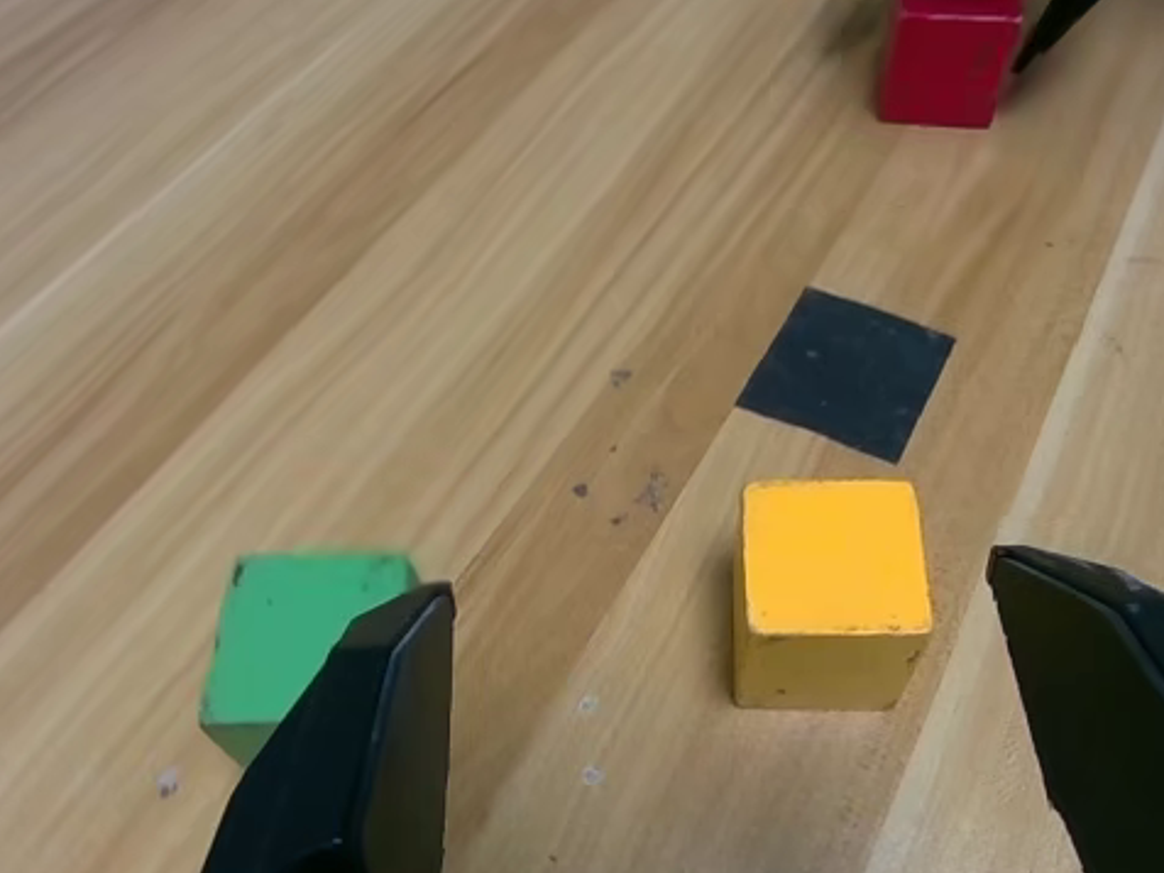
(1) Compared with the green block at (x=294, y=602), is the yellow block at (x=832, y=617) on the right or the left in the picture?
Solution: right
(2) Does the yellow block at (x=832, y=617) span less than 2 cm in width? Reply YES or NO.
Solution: NO
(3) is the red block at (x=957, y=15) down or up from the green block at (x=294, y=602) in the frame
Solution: up
